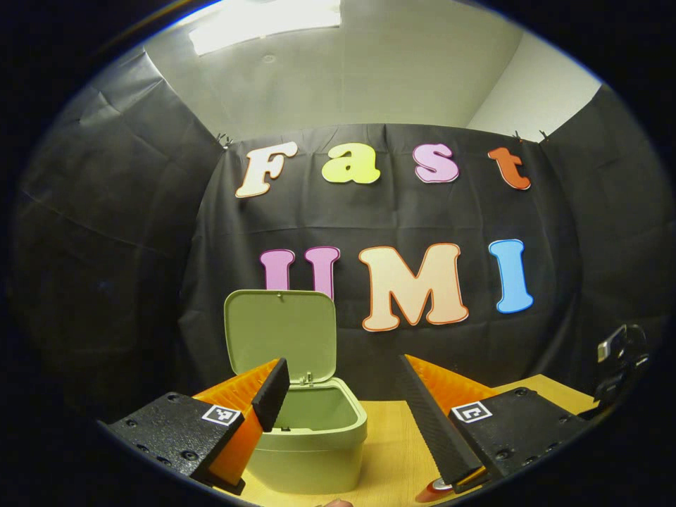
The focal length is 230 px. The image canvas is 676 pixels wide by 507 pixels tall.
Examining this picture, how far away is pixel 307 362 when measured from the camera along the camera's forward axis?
34.5 centimetres

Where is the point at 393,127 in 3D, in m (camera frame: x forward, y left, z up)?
(0.855, -0.246, 0.651)

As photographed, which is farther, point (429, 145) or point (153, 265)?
point (429, 145)

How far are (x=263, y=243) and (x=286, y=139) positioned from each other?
59.4 centimetres

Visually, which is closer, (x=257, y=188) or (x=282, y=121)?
(x=257, y=188)

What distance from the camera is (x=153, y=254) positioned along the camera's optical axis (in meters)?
0.58

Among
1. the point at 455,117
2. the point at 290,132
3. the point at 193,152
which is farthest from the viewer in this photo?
the point at 455,117

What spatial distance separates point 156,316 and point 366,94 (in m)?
2.22

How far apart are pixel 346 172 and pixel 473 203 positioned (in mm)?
499

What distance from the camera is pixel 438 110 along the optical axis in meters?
1.56

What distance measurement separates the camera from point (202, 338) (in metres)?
0.72

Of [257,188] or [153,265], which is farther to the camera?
[257,188]

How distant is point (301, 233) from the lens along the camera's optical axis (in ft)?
2.55

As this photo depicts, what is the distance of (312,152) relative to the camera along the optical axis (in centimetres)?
87.7

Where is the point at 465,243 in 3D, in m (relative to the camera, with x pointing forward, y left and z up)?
(0.669, -0.428, 0.041)

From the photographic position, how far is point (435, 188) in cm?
74.4

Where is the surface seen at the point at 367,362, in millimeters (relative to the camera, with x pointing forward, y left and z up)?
(646, -93, -399)

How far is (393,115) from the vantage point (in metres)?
1.72

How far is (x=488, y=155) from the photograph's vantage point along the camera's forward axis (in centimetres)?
72.6

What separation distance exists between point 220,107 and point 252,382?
240.0 cm

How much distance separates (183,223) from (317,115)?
172.5 cm

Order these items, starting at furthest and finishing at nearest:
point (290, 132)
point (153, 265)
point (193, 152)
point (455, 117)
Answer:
point (455, 117) → point (290, 132) → point (193, 152) → point (153, 265)

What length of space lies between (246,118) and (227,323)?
220.9cm
